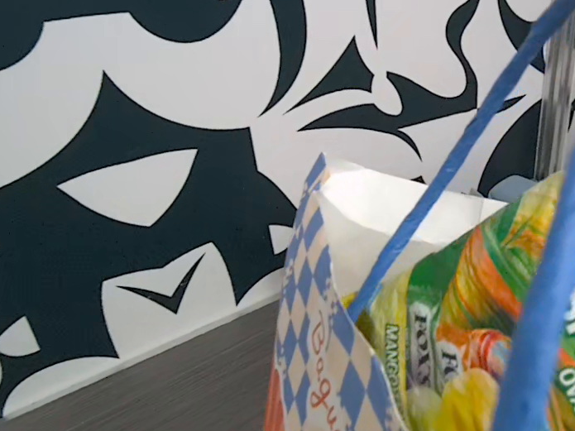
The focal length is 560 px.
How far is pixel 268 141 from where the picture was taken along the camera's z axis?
0.633 m

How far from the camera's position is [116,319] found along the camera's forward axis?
0.620 metres

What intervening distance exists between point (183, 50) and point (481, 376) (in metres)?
0.474

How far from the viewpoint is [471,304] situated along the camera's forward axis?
161 mm

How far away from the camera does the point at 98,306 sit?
0.610 metres

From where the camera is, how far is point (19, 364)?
594 mm

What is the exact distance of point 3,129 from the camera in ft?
1.736

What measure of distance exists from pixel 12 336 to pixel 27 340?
1.3 cm

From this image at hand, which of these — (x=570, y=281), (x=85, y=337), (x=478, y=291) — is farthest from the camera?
(x=85, y=337)

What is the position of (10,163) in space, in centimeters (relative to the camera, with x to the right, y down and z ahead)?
(-20.9, -3.7, 53.9)

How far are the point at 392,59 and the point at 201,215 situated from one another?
0.275 m

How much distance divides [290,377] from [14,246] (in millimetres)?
448

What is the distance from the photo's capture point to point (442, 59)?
70.0 cm

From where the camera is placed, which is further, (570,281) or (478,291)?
(478,291)

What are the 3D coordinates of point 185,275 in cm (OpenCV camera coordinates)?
(-9.6, 6.0, 63.9)

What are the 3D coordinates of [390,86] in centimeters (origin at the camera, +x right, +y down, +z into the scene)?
(12.9, -14.8, 68.0)

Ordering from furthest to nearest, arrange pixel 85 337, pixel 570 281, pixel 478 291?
1. pixel 85 337
2. pixel 478 291
3. pixel 570 281

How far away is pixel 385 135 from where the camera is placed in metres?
0.700

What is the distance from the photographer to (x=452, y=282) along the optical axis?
0.169m

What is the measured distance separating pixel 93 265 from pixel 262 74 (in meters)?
0.235

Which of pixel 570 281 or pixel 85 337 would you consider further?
pixel 85 337

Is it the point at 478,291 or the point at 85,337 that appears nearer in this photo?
the point at 478,291

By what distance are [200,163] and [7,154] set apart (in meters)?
0.151
